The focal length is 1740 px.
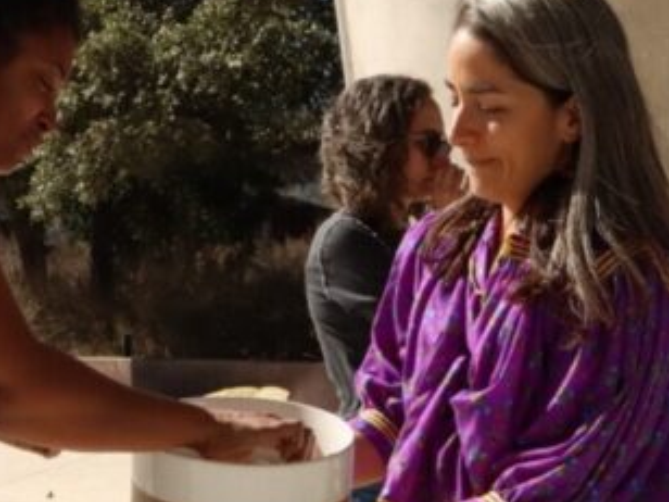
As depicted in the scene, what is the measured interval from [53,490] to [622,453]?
7.46m

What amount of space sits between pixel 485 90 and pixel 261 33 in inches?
507

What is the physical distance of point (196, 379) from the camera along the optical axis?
14.7 m

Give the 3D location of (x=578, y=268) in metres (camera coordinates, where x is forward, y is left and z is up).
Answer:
(2.10, -0.29, -0.02)

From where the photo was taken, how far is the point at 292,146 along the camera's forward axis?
51.6ft

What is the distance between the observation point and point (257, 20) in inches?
598

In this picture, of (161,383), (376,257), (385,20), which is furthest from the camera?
(161,383)

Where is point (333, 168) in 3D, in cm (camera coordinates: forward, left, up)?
(353, 0, 17)

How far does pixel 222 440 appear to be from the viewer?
2.17m

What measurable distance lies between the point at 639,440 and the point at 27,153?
81cm

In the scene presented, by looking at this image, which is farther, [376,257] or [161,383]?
[161,383]

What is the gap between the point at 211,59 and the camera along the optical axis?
14.9 meters

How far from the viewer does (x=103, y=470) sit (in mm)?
10104

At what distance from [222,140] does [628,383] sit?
13628 mm

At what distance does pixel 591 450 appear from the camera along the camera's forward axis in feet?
6.83

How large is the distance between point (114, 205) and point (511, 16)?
1549cm

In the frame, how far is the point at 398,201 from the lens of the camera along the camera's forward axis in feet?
11.5

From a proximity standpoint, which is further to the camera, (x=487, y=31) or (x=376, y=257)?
(x=376, y=257)

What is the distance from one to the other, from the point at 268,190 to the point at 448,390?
15.0 metres

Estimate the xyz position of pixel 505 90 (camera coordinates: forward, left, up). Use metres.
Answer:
(2.20, -0.21, 0.20)

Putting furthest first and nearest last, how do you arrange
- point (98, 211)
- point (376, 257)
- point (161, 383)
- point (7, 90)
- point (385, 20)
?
point (98, 211) → point (161, 383) → point (385, 20) → point (376, 257) → point (7, 90)

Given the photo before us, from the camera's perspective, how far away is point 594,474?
6.87 ft
